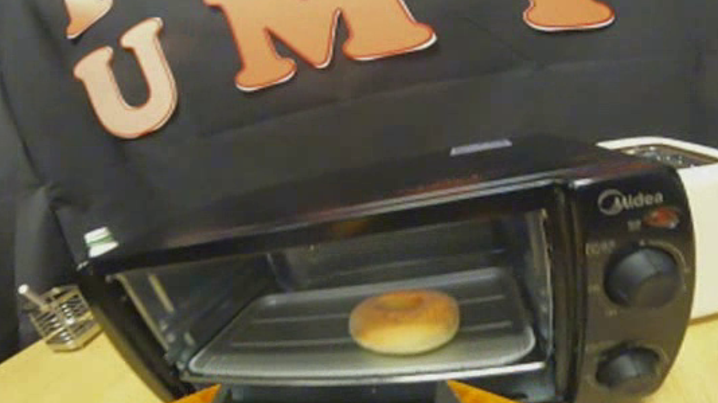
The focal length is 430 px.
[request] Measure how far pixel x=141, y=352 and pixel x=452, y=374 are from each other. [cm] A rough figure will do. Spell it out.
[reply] Twenty-one centimetres
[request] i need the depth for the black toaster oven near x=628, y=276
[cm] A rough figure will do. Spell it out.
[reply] Fifteen centimetres
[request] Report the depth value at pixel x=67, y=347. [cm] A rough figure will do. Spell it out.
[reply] Forty-eight centimetres
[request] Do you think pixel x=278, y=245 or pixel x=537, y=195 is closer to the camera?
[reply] Pixel x=537, y=195
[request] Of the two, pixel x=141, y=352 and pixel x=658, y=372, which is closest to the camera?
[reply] Pixel x=658, y=372
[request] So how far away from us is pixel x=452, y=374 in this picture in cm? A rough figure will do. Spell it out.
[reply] Twenty-one centimetres
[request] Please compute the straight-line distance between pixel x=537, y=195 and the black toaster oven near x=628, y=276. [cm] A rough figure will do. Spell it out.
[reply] Six centimetres
